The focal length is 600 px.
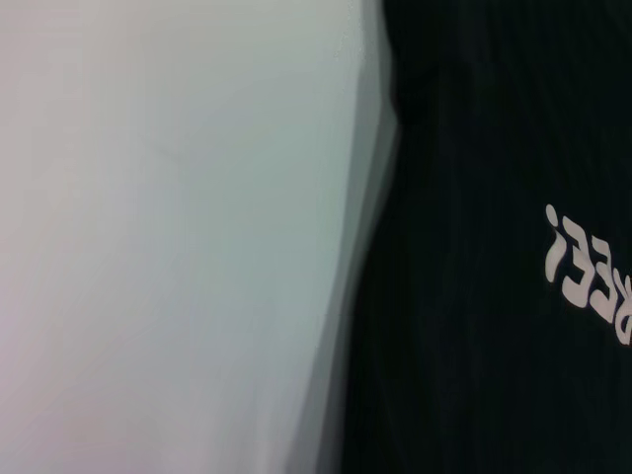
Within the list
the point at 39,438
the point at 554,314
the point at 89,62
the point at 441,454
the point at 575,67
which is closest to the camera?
the point at 39,438

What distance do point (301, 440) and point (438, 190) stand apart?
0.351ft

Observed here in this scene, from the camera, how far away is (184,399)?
0.520 ft

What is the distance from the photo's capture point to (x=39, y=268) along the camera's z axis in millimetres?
138

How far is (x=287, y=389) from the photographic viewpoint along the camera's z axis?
0.608ft

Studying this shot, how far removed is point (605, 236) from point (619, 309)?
49mm

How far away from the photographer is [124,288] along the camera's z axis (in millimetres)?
151

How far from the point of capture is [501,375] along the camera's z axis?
0.273 m

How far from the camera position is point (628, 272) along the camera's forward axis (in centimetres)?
42.8

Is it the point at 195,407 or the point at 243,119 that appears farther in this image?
the point at 243,119

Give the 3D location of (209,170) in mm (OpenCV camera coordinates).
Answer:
(-29, -21, 177)

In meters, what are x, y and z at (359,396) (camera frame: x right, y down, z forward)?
(0.017, 0.053, 0.206)

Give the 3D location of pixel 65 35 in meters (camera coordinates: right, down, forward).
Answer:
(-0.061, -0.051, 0.151)

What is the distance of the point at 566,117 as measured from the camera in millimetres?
389

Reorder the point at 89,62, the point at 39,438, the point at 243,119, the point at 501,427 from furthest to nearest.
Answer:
the point at 501,427
the point at 243,119
the point at 89,62
the point at 39,438

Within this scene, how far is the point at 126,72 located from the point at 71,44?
1.5cm

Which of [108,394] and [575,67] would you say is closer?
[108,394]

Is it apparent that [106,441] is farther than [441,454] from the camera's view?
No

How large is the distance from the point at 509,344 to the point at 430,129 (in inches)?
4.45

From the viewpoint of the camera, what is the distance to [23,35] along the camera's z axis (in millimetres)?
144

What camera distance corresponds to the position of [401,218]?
224 millimetres
